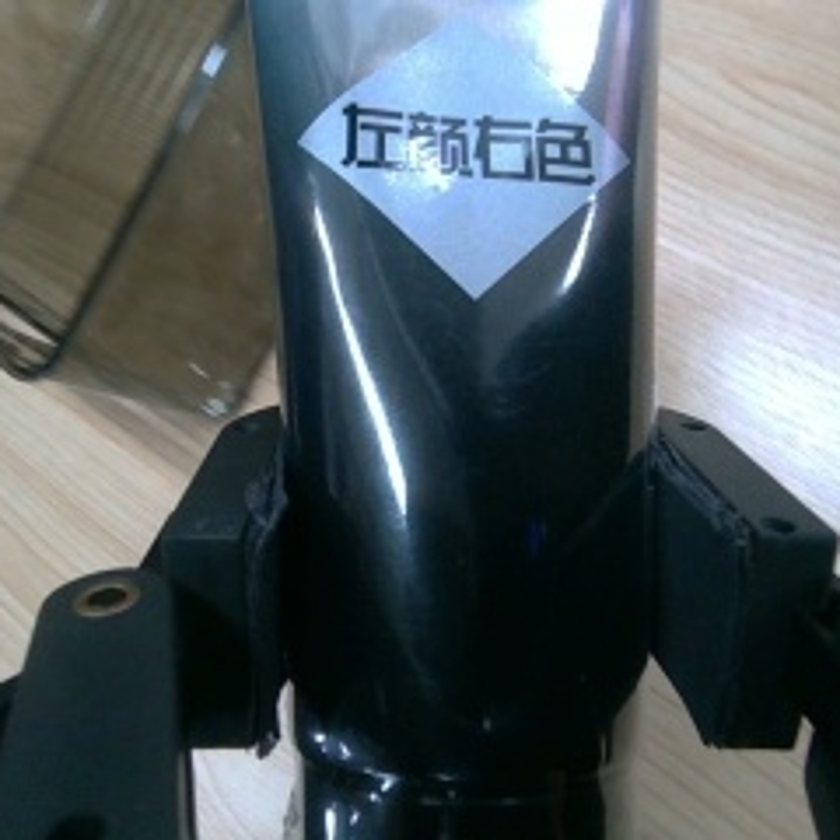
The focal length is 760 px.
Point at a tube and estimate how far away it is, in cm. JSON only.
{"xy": [456, 159], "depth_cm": 7.2}
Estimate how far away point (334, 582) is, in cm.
7.7
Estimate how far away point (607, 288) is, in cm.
7.5
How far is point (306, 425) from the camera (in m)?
0.079
